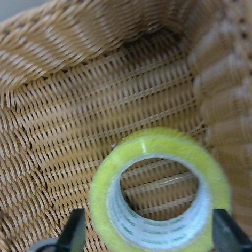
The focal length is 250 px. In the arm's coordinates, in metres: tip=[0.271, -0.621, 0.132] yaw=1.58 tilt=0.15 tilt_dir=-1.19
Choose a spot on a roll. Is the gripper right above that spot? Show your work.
Roll: at (159, 141)
Spot straight below the gripper: (153, 167)
Gap right in the picture ≈ 0.006 m
Gap up in the picture ≈ 0.039 m
Picture right, in the arm's axes = (cos(yaw), sin(yaw)) = (cos(1.58), sin(1.58)) = (-0.009, 1.000)
Picture up, in the arm's axes = (-sin(yaw), cos(yaw)) = (-1.000, -0.009)
Move = gap right * picture right + gap up * picture up = 0.006 * (-0.009, 1.000) + 0.039 * (-1.000, -0.009) = (-0.039, 0.006) m
Goal = tip + move = (0.271, -0.621) + (-0.039, 0.006) = (0.232, -0.615) m
Distance to move = sqrt((-0.039)^2 + 0.006^2) = 0.039 m
Lined up (within 0.02 m)? 0.039 >= 0.02, so no
